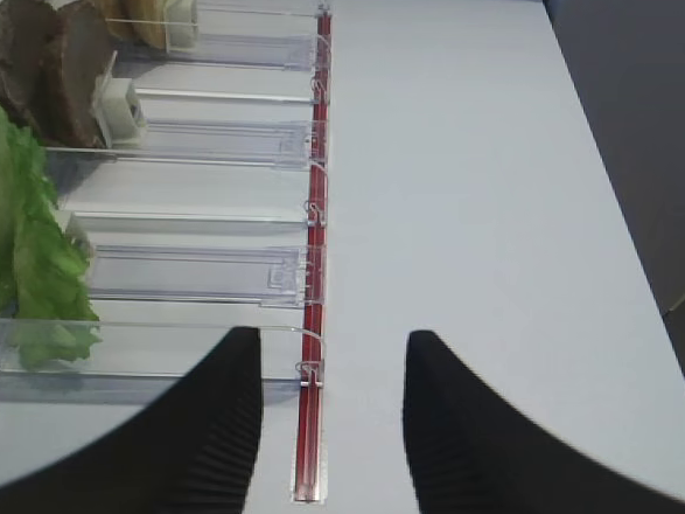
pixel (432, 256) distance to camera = 35.3 centimeters
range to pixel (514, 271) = 34.8 centimeters
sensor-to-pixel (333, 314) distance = 32.6 centimeters
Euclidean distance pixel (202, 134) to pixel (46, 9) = 11.9 centimeters
